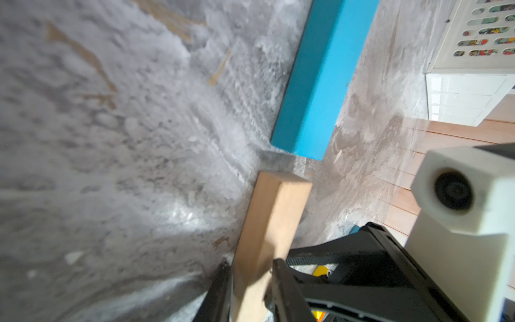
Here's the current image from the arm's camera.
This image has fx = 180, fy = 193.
Please report the distance between the lens and the teal block at column 320, row 78.

7.2cm

Which way, and how far, should the hand shift sideways to be centered on the teal block at column 320, row 78?

right: 2.7cm

How far does the tan block at column 276, row 212 sit to either side of the jaws?

right: 1.1cm

What distance separates the tan block at column 276, row 212 from the camera?

8.2cm

